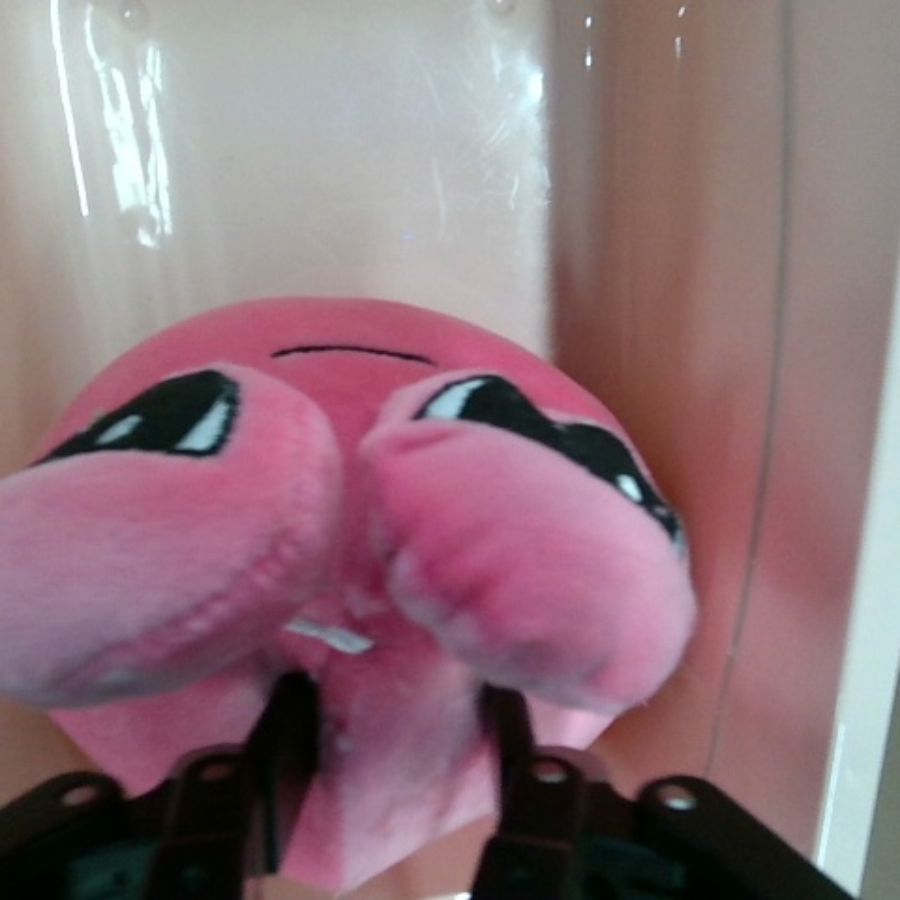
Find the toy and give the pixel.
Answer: (x=319, y=509)
